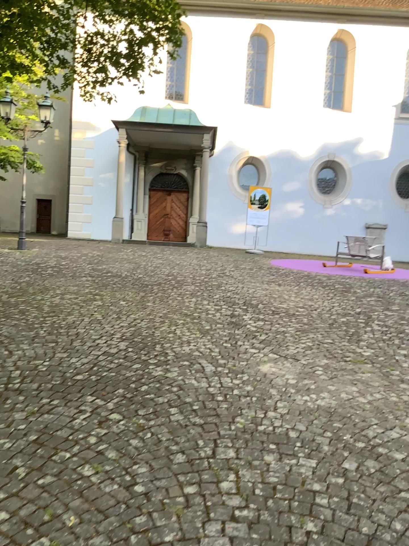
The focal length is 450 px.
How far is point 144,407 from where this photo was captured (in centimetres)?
297

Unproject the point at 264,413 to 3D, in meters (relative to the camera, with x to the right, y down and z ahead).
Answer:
(0.40, 0.97, 2.99)

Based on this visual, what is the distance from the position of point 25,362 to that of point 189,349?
4.78ft

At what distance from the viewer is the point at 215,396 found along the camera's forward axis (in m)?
3.22

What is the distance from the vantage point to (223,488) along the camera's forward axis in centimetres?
213

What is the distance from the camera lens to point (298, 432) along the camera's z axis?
2.74m

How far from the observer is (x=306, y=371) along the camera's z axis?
3920mm

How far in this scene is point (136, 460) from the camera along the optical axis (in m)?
2.33

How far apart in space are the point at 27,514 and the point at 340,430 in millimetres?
1819

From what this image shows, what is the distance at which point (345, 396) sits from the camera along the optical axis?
11.0 feet

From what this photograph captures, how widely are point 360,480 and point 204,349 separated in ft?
7.37

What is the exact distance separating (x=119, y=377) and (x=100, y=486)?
139 cm

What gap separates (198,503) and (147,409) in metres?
1.00

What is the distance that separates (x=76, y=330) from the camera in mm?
4625

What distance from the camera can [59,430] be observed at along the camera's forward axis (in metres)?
2.60

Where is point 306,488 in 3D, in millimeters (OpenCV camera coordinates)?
(494, 1060, 2166)

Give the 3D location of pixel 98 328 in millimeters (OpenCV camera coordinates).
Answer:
(-1112, 645, 4754)
